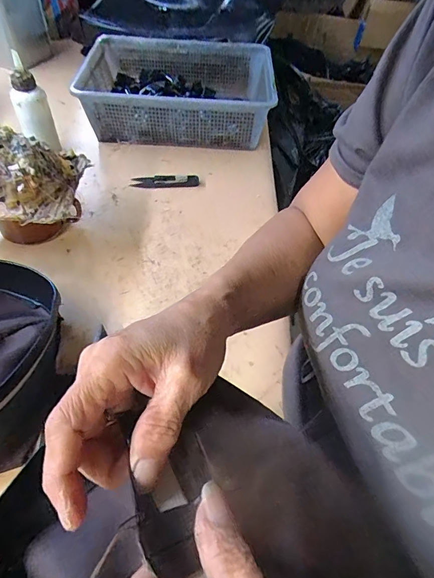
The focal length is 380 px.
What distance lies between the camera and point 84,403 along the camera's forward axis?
0.161 meters

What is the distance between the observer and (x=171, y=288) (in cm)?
44.0

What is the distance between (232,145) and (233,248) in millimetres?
223

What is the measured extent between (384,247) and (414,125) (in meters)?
0.068

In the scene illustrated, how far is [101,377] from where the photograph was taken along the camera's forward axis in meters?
0.166

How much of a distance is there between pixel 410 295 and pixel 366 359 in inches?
1.75

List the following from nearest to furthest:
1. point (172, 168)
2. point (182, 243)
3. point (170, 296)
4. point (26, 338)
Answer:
point (26, 338) → point (170, 296) → point (182, 243) → point (172, 168)

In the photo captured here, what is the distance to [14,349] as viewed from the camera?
0.351 meters

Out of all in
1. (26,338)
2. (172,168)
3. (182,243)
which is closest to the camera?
(26,338)

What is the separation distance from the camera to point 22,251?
0.459 meters

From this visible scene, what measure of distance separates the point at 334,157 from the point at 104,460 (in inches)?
9.69

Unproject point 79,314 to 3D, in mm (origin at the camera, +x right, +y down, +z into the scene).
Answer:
(-148, 27, 409)

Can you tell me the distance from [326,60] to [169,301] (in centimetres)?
203.3

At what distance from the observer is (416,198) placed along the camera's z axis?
210 mm

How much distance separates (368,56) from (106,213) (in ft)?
7.064

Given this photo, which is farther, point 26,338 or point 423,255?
point 26,338

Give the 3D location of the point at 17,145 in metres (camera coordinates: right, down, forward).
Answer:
(-0.204, -0.147, 0.388)

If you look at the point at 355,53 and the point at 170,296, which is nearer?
the point at 170,296

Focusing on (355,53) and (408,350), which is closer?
(408,350)

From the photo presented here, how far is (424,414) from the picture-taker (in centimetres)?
18.5

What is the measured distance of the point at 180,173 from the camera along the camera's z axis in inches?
22.85

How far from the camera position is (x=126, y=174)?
0.580 metres

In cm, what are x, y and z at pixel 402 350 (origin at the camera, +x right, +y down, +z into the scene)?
(9.7, 3.2, 19.7)
